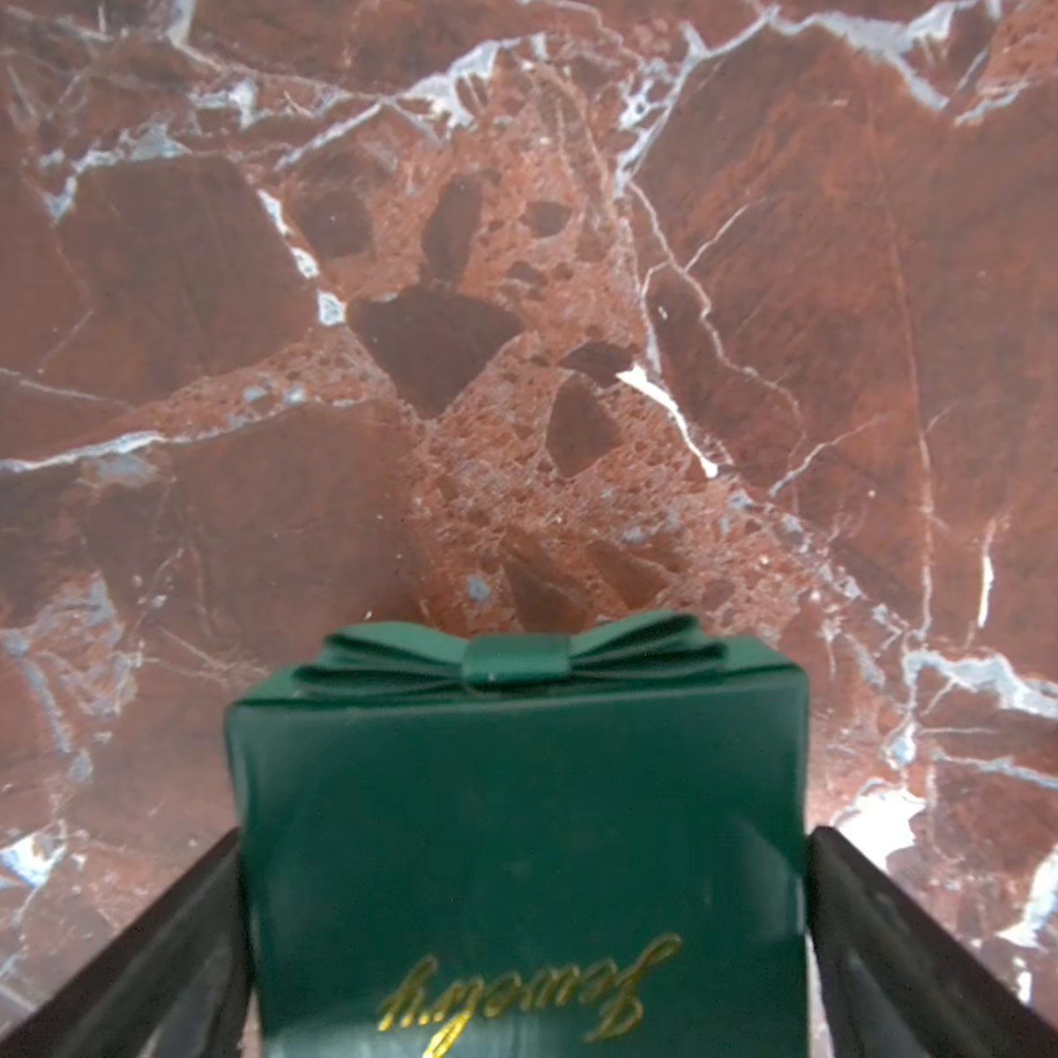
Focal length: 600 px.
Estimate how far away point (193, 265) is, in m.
0.116
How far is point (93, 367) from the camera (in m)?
0.117
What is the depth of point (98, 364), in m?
0.117
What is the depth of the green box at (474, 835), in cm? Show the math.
Real span ≈ 8.1 cm
Edges: (242, 835), (803, 835)
Span in pixels = 803 - 242 = 561 px
Distance = focal length × real span / span in pixels = 600 × 8.1 / 561 = 8.7 cm
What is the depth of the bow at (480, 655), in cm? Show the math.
Real span ≈ 6.3 cm
Edges: (312, 662), (725, 645)
Span in pixels = √((725 - 312)² + (662 - 645)²) = 413 px
Distance = focal length × real span / span in pixels = 600 × 6.3 / 413 = 9.2 cm
